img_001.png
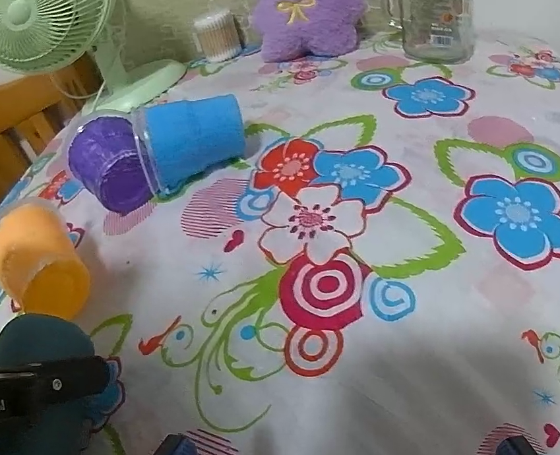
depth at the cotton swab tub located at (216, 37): 542 mm
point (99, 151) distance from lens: 298 mm
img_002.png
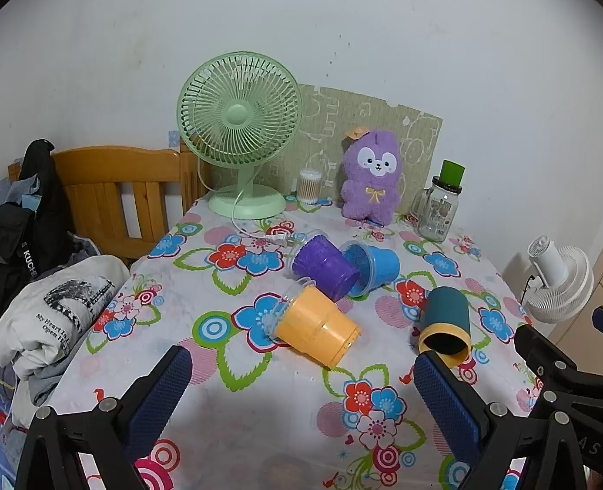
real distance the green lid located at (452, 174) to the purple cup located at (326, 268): 384 mm
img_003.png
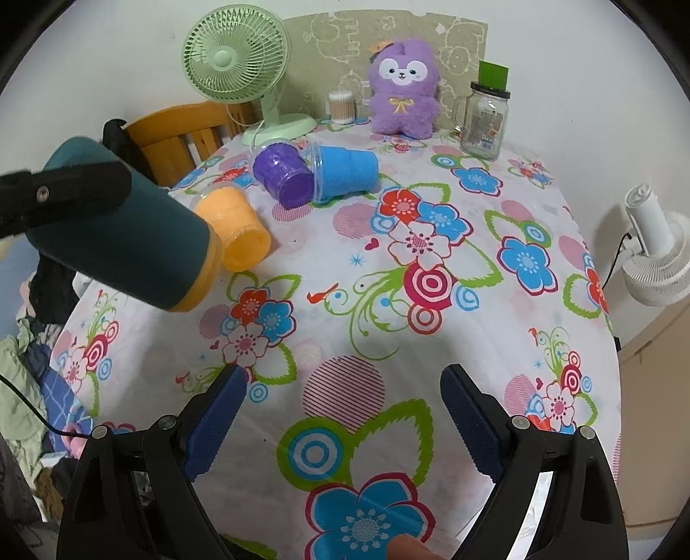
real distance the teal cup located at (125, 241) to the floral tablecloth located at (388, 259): 219 mm
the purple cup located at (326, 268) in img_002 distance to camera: 333 mm
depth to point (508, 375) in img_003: 174 mm
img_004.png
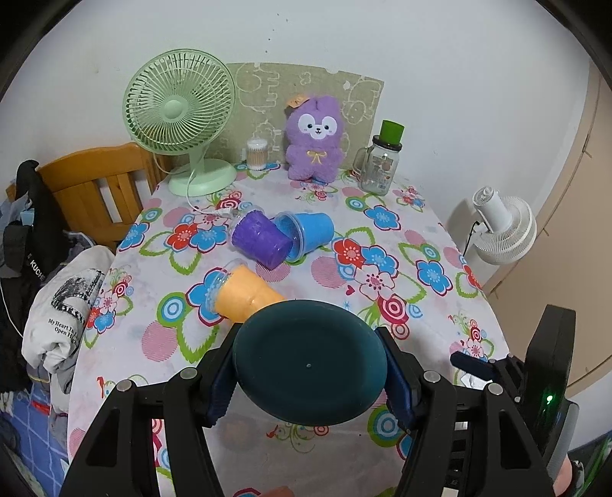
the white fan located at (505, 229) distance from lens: 594 mm
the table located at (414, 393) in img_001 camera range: 156 mm
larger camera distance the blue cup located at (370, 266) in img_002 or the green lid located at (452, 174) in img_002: the green lid
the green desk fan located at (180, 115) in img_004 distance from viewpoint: 292 mm
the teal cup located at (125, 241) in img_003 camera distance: 75 mm
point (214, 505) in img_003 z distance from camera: 131 mm
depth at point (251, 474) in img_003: 148 mm
